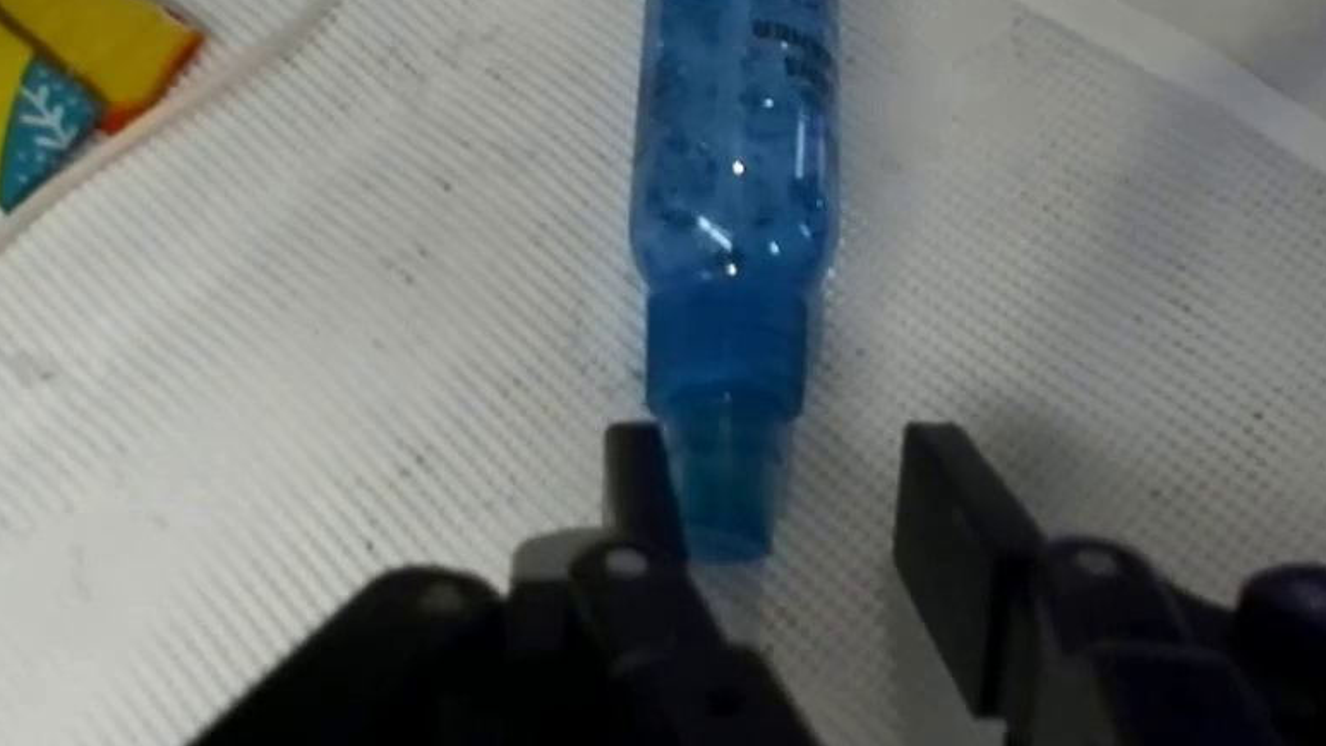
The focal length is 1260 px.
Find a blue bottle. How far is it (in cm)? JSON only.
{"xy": [738, 86], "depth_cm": 18.9}
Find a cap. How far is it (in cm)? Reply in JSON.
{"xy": [728, 484], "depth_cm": 17.2}
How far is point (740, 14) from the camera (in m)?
0.195
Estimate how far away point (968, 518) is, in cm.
13.9
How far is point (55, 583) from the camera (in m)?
0.187
